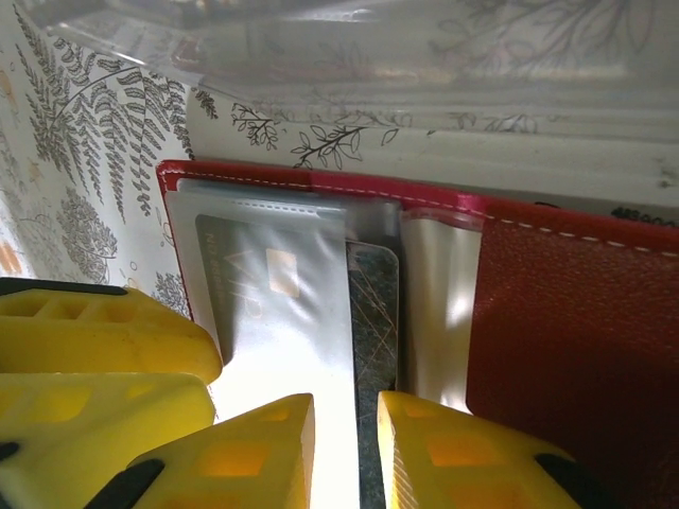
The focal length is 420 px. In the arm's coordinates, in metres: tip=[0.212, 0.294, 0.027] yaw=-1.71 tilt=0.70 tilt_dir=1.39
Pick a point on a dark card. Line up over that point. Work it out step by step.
Dark card: at (373, 308)
Spot straight below the gripper: (366, 394)
Gap right in the picture ~ 0.002 m
Gap up in the picture ~ 0.023 m
Picture right, in the arm's axes = (cos(yaw), sin(yaw)) = (cos(-1.71), sin(-1.71)) = (-0.139, -0.990)
Picture up, in the arm's axes = (-sin(yaw), cos(yaw)) = (0.990, -0.139)
Move = gap right * picture right + gap up * picture up = 0.002 * (-0.139, -0.990) + 0.023 * (0.990, -0.139) = (0.022, -0.005) m
Target = tip + move = (0.212, 0.294) + (0.022, -0.005) = (0.234, 0.289) m
Distance to move = sqrt(0.022**2 + (-0.005)**2) = 0.023 m
Lined up to begin with (within 0.02 m)? 0.023 >= 0.02, so no
